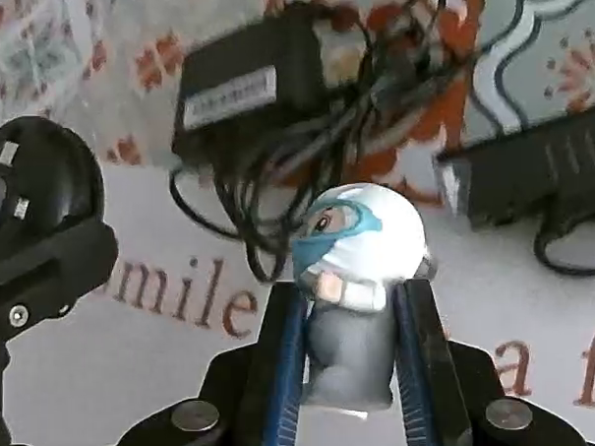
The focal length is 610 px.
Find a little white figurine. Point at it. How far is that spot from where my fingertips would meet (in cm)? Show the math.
Where the fingertips would meet: at (352, 311), depth ~ 12.9 cm
Little white figurine: at (364, 237), depth ~ 11.4 cm
Ahead = object depth - fingertip depth = 11.4 - 12.9 = -1.5 cm
Right of the fingertips ~ 0.2 cm
Down from the fingertips ~ -1.9 cm
Straight-line distance = sqrt(ahead**2 + right**2 + down**2) = sqrt((-1.5)**2 + 0.2**2 + (-1.9)**2) = 2.4 cm
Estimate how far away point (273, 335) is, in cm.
9.5
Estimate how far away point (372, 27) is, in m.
0.233
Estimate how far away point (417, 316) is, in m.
0.099
